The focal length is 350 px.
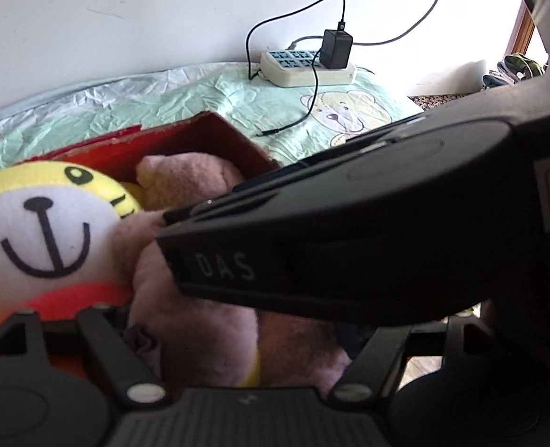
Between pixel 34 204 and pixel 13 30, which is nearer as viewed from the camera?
pixel 34 204

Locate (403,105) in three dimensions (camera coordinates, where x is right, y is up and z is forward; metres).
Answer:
(0.227, 0.202, 0.563)

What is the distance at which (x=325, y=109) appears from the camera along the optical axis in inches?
19.97

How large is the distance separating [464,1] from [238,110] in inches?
31.64

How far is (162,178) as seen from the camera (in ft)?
0.541

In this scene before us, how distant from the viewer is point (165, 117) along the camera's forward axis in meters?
0.436

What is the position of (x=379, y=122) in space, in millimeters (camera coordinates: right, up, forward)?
(161, 152, 507)

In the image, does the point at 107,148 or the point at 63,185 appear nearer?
the point at 63,185

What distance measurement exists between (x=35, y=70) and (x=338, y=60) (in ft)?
1.591

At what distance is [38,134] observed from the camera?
0.371 meters

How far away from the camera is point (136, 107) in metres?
0.445

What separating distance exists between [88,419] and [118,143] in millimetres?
168

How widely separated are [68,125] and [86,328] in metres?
0.417

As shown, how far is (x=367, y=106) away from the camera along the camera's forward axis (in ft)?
1.757

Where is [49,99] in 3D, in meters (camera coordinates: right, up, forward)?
(-0.334, 0.182, 0.424)

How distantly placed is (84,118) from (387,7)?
661 millimetres

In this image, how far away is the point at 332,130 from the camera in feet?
1.532

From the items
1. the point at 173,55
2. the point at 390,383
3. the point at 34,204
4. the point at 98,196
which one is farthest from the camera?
the point at 173,55

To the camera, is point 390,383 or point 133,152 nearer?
point 390,383

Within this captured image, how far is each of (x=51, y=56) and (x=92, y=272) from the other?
1.539 feet

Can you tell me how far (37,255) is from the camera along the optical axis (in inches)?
3.98

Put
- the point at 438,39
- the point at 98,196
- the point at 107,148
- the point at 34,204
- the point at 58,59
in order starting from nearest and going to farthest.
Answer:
1. the point at 34,204
2. the point at 98,196
3. the point at 107,148
4. the point at 58,59
5. the point at 438,39

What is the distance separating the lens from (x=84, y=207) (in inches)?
4.73
